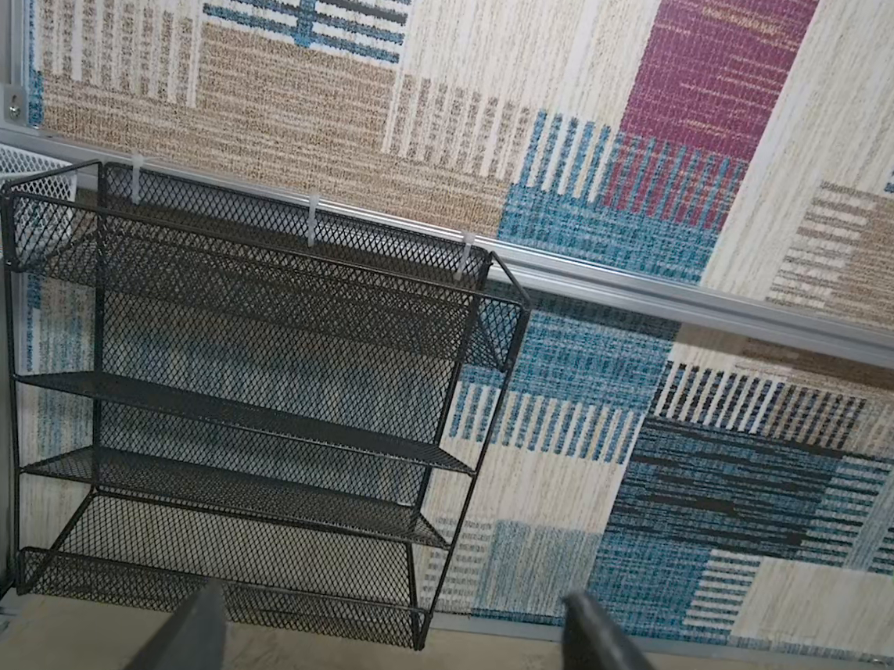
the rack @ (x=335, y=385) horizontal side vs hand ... left
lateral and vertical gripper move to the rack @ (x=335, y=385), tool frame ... 61 millimetres to the left, 195 millimetres down
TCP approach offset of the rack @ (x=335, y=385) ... 375 millimetres
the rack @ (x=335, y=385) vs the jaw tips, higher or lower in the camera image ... higher
